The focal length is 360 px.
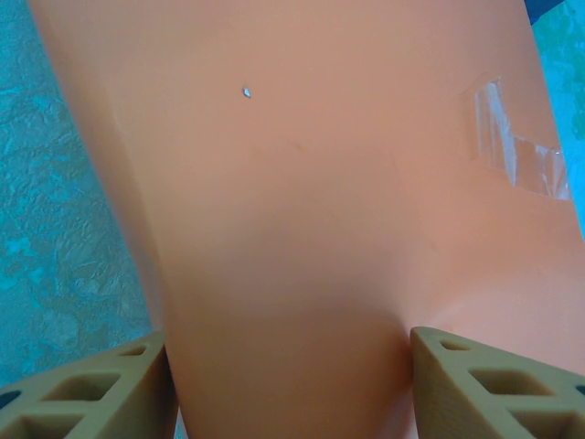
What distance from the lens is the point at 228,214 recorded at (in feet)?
0.254

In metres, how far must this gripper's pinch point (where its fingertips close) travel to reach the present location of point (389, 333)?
0.026

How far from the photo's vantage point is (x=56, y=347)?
0.107 metres

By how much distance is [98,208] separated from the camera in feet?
0.379

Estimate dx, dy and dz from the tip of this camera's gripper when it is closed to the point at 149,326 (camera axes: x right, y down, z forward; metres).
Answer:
(-0.048, 0.003, 0.026)

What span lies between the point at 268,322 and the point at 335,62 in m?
0.074

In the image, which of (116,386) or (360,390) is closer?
(116,386)

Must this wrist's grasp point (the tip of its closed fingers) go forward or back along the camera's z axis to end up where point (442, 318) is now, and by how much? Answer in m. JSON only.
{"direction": "forward", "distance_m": 0.021}

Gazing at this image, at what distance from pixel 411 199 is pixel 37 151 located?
0.117 meters

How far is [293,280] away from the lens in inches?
3.23

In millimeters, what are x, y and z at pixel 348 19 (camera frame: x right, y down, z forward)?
(18, -59, 106)

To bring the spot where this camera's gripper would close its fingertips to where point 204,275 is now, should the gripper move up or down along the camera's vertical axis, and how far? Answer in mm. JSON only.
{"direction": "up", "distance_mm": 22}

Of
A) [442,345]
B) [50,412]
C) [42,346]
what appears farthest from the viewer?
[42,346]

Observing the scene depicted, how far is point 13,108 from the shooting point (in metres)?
0.106

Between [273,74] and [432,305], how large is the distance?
0.083 metres

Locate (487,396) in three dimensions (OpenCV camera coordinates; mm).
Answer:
(34, 31, 60)

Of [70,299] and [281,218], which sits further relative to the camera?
[70,299]

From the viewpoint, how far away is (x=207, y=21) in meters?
0.083

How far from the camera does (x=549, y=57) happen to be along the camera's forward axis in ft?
0.898

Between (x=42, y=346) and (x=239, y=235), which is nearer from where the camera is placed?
(x=239, y=235)

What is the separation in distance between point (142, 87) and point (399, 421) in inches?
4.00

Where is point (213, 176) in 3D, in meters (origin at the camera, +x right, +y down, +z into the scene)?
(-0.016, -0.009, 0.078)

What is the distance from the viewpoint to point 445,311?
0.116m

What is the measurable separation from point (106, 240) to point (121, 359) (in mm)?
51

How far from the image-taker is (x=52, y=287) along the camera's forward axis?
10.7 centimetres

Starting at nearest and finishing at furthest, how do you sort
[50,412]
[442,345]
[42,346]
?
[50,412] < [442,345] < [42,346]
